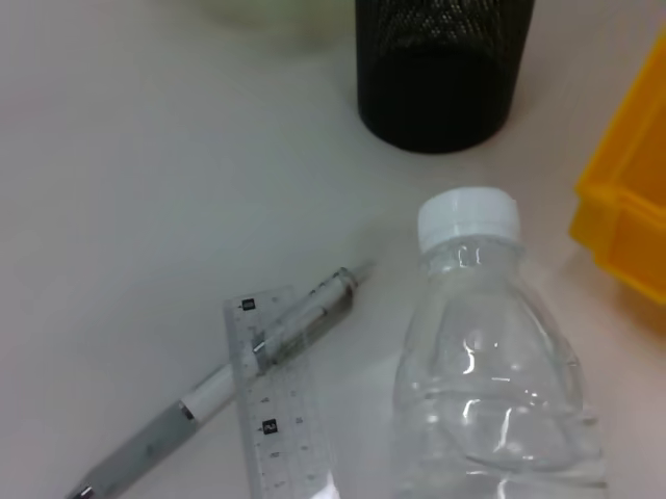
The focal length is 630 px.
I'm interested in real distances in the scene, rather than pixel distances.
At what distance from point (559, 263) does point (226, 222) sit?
0.488 feet

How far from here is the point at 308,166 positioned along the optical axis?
1.019 ft

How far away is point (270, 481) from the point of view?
0.220 meters

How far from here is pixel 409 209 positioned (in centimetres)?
29.1

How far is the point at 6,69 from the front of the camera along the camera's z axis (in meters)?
0.370

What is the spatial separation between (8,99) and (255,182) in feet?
0.521

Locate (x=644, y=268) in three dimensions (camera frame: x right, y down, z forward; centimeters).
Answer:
(10.7, 0.6, 22.3)

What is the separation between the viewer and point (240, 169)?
312mm

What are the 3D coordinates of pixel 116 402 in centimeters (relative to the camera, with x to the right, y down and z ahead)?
(-8.6, 5.8, 24.3)

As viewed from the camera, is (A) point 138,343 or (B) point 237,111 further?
(B) point 237,111

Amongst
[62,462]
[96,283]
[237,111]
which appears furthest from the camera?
[237,111]

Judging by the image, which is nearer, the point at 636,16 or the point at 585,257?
the point at 585,257

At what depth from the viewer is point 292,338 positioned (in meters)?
0.248

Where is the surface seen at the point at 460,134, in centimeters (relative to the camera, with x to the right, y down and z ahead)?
(5.8, -5.6, 30.4)

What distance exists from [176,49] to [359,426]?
0.827 ft

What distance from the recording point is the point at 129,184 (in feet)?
1.017

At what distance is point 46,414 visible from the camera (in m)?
0.242

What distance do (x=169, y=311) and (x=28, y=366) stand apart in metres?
0.058

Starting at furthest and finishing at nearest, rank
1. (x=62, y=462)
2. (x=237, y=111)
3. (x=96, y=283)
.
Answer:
(x=237, y=111), (x=96, y=283), (x=62, y=462)

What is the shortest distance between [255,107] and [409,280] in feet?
0.446

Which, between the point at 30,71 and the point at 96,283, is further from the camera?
the point at 30,71

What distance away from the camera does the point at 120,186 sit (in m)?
0.309

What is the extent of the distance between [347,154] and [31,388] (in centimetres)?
17.3
